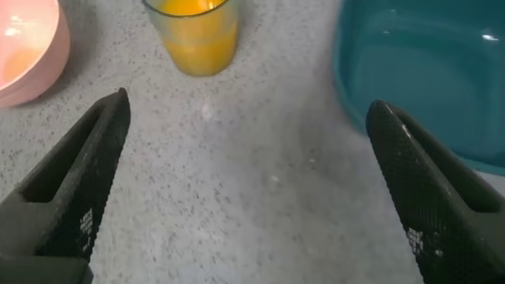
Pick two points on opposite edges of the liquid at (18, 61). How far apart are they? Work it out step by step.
Real size ≈ 4.4 cm
Opposite edges: (3, 74), (35, 49)
Apparent size = √((35 − 3)² + (74 − 49)²) = 41 px
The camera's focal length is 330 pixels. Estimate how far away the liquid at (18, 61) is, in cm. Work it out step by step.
Depth = focal length × real size / apparent size = 330 × 4.4 / 41 = 35.4 cm
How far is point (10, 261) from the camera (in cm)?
6.3
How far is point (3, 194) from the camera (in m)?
0.315
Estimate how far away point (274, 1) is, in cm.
37.8
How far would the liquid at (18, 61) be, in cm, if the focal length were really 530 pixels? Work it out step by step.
Depth = focal length × real size / apparent size = 530 × 4.4 / 41 = 56.9 cm
